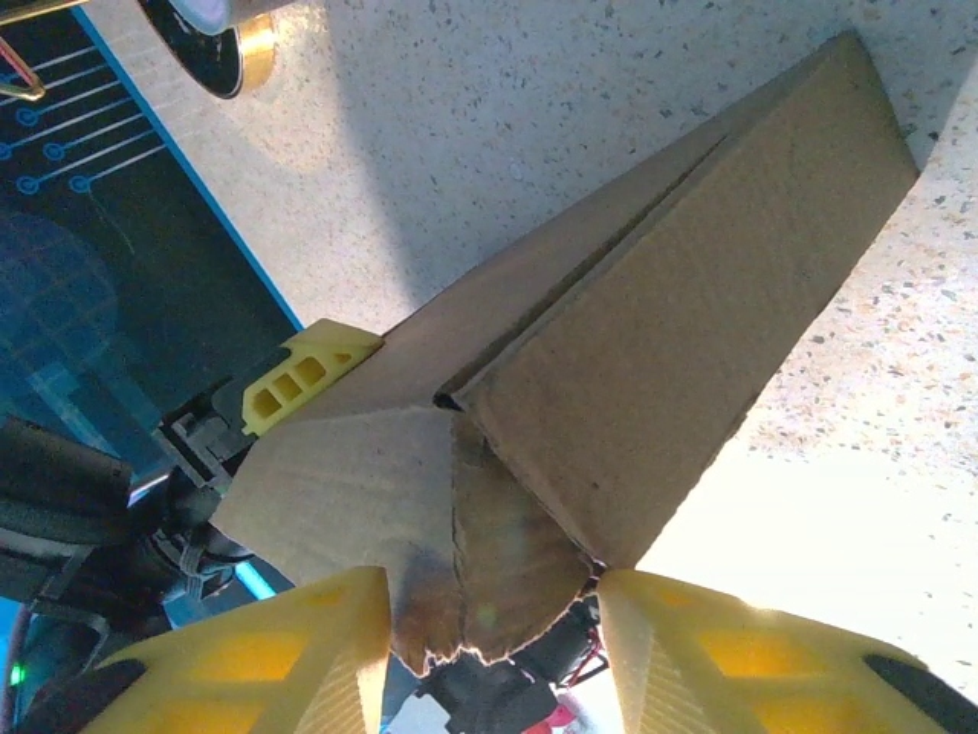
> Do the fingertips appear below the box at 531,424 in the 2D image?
yes
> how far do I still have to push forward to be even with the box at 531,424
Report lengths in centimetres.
1.0
